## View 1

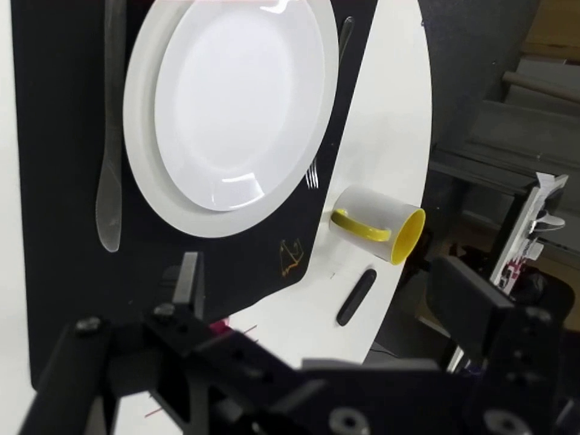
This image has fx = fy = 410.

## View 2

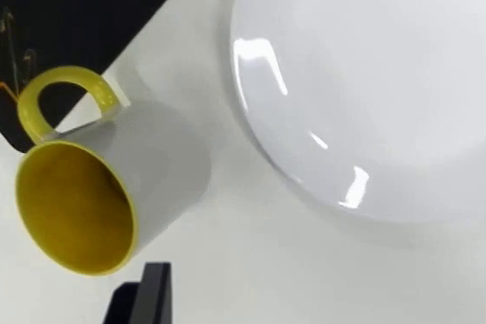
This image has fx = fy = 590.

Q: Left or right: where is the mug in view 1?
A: right
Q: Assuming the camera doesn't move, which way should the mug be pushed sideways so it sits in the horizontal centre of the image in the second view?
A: right
